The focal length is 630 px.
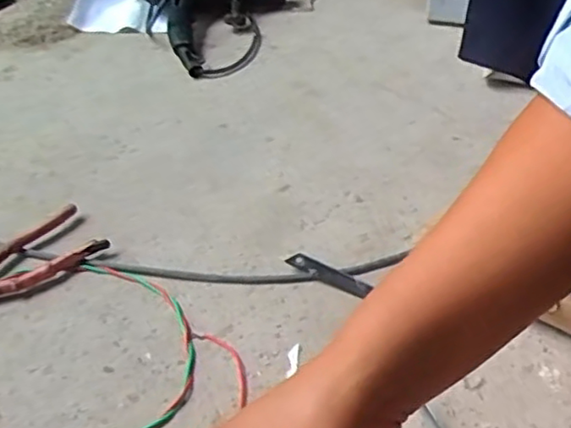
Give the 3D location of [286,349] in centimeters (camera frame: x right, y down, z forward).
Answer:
(0.1, 12.1, 56.1)

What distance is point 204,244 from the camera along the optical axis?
66.1 cm

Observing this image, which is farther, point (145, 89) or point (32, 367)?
point (145, 89)

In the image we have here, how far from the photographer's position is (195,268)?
2.085 feet

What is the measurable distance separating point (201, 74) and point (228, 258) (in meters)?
0.35

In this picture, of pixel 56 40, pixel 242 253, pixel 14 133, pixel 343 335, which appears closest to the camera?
pixel 343 335

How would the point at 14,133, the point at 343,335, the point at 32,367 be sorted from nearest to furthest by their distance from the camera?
the point at 343,335, the point at 32,367, the point at 14,133

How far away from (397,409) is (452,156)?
50.8cm

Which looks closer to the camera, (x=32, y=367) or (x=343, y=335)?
(x=343, y=335)

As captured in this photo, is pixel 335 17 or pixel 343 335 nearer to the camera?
pixel 343 335

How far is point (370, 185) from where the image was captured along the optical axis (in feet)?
2.32

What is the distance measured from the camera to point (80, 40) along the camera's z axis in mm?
1000

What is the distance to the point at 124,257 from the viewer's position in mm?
659

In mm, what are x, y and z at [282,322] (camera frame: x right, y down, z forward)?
(-2, 100, 581)

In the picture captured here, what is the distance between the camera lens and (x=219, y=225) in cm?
67.9

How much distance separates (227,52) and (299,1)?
0.598 ft

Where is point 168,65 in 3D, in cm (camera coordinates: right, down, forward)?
(-16.6, -21.3, 92.9)

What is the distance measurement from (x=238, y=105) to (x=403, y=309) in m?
0.61

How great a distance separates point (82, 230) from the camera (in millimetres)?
693

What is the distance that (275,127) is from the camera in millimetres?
813

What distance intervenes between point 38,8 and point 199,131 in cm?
40.9

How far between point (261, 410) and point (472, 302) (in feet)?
0.35

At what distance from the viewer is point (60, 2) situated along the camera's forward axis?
1046 millimetres
